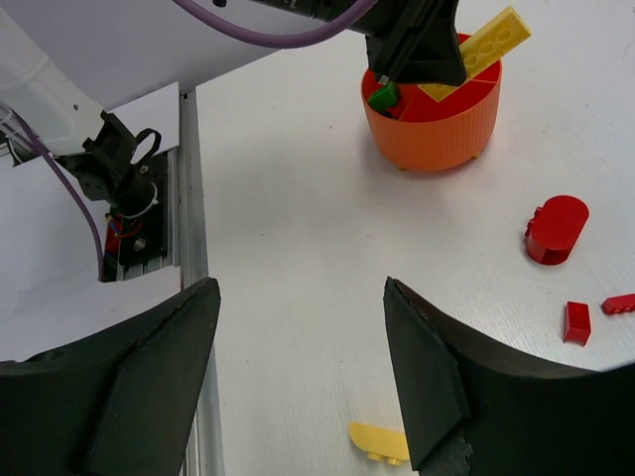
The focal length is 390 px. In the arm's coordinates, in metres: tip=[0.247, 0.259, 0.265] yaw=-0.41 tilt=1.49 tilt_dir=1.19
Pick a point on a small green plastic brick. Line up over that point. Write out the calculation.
Small green plastic brick: at (384, 98)
Spot straight below the gripper: (383, 413)
Offset right in the image ≈ 0.040 m
Offset up in the image ≈ 0.310 m
Image right, in the arm's axes = (cos(yaw), sin(yaw)) = (cos(-0.41), sin(-0.41)) = (0.917, -0.399)
Image up, in the arm's axes = (-sin(yaw), cos(yaw)) = (0.399, 0.917)
Move = offset right * image right + offset up * image up = 0.040 * (0.917, -0.399) + 0.310 * (0.399, 0.917) = (0.160, 0.268) m
Target = tip + move = (0.247, 0.259) + (0.160, 0.268) = (0.407, 0.527) m
Distance to move = sqrt(0.160^2 + 0.268^2) = 0.312 m
Lined up to begin with (within 0.02 m)? 0.312 >= 0.02, so no
